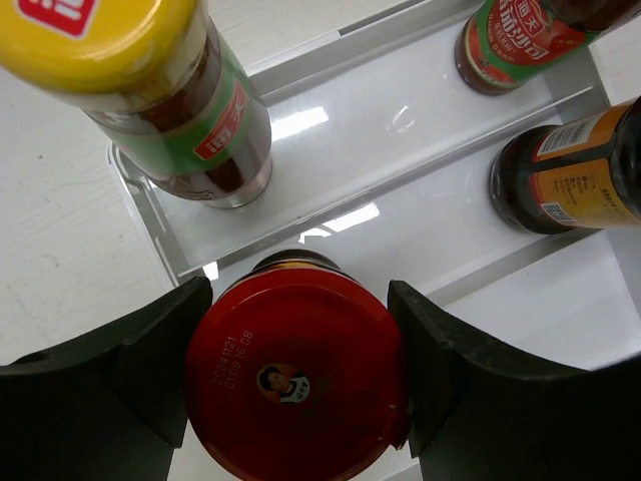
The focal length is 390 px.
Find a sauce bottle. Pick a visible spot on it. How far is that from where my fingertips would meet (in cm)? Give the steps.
Where the fingertips would meet: pixel (298, 288), depth ≈ 14.9 cm
Sauce bottle: pixel (559, 179), depth ≈ 19.3 cm
Ahead = object depth - fingertip depth = 19.3 - 14.9 = 4.4 cm
Right of the fingertips ≈ 12.7 cm
Down from the fingertips ≈ -4.9 cm
Straight-line distance = √(ahead² + right² + down²) = √(4.4² + 12.7² + (-4.9)²) = 14.3 cm
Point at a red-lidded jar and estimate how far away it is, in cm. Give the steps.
Location: (296, 376)
Opposite edges: (185, 365), (405, 365)
Apparent size = 405 - 185 = 220 px
Actual size ≈ 6.2 cm
Depth = focal length · actual size / apparent size = 390 · 6.2 / 220 = 11.0 cm
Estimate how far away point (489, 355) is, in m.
0.076
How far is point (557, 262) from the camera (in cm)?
26.2
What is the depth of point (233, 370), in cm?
11.0
